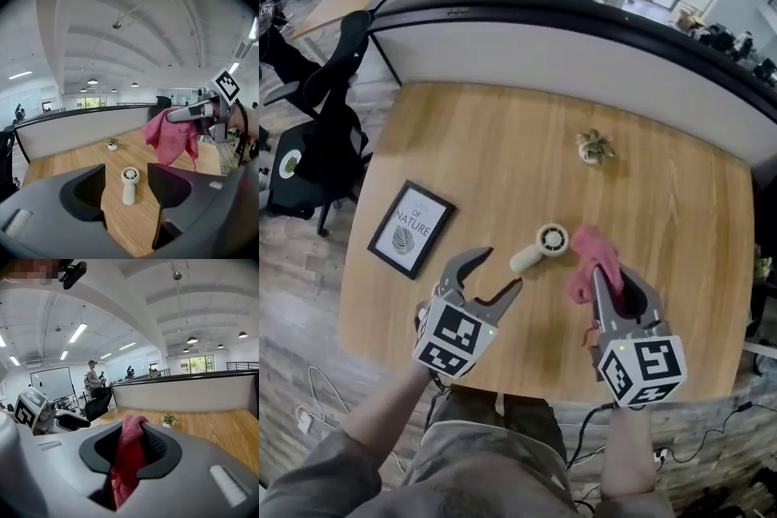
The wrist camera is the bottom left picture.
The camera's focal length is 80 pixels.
- Using depth, how far is the spot at pixel 68,353 from the spot at pixel 170,412, in cm?
- approx. 677 centimeters
- Using depth, how far is the spot at pixel 92,343 from the spot at pixel 162,354, in cm?
- approx. 492 centimeters
- Using depth, how far is the spot at pixel 121,378 from the spot at pixel 202,404, in cm?
- approx. 618 centimeters
- How far does the camera sit from the spot at pixel 202,404, in cm?
- approx. 41 centimeters
- Please compare the spot at pixel 162,354 and the spot at pixel 151,367 and say which is nearer to the camera.
- the spot at pixel 162,354
- Depth-wise, the spot at pixel 121,378 or the spot at pixel 92,343: which comes first?
- the spot at pixel 92,343
- Which object has the greater depth, the spot at pixel 68,353 or the spot at pixel 170,412?
- the spot at pixel 68,353
